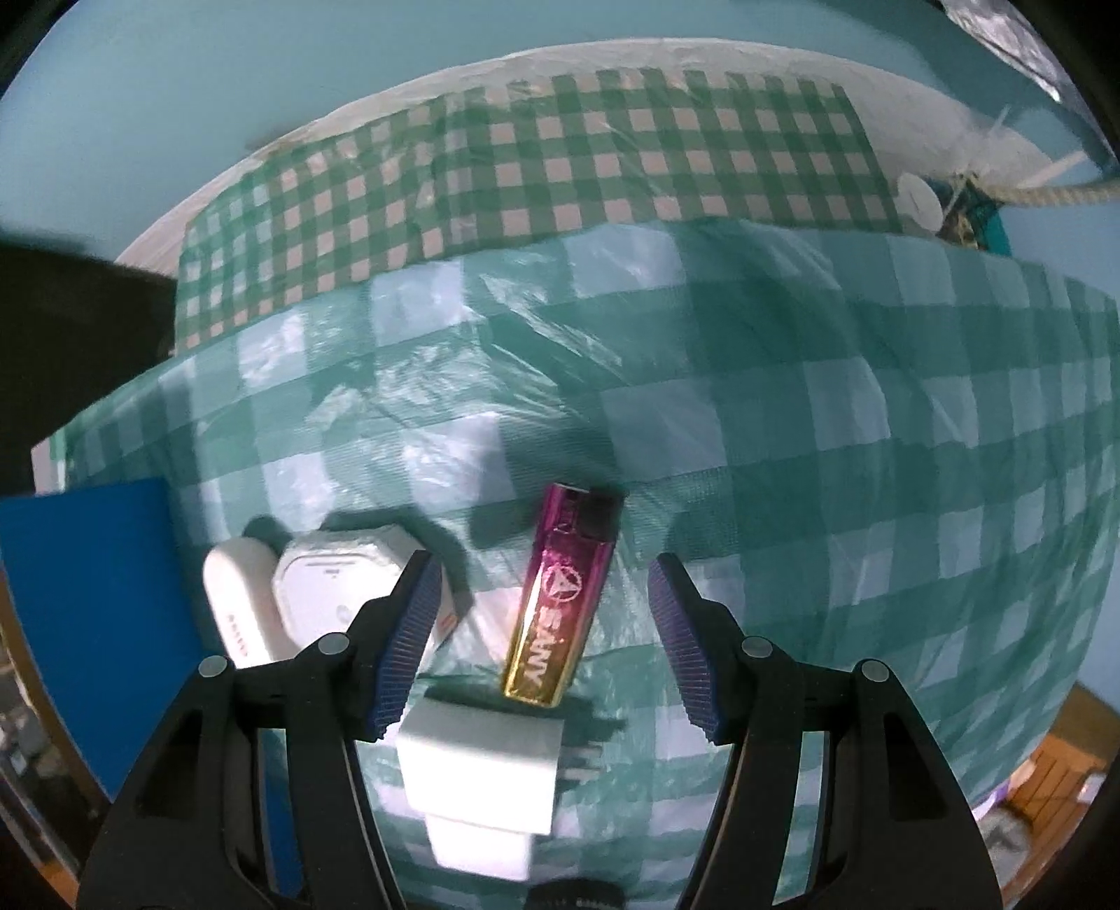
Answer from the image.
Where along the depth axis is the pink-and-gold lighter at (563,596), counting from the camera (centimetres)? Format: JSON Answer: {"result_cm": 13}
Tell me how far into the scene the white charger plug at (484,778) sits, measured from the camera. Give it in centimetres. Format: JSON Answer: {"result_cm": 12}
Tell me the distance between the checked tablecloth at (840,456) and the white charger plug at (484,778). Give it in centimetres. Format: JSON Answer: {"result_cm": 16}
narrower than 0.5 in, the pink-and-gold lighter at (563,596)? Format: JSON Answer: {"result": false}
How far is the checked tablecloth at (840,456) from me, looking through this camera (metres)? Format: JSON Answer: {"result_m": 0.12}
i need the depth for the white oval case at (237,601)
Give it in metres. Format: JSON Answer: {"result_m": 0.13}
